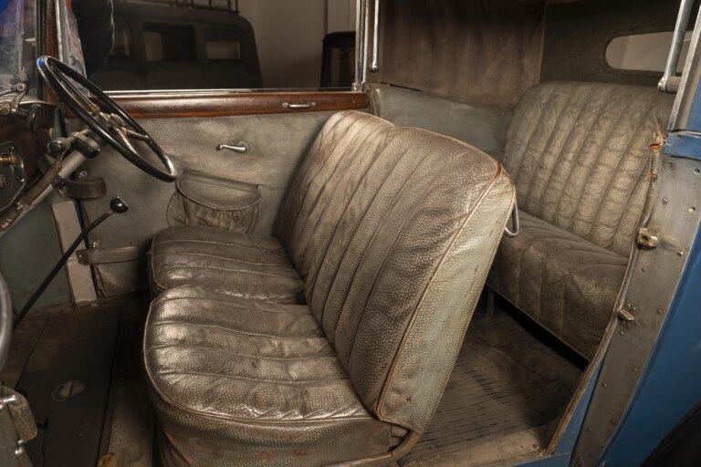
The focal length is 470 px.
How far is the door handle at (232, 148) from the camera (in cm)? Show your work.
Opposite edges: (216, 148), (249, 148)
Actual size ~ 11.9 cm
Apparent size = 249 - 216 = 33 px
Depth = focal length * actual size / apparent size = 470 * 11.9 / 33 = 169.5 cm
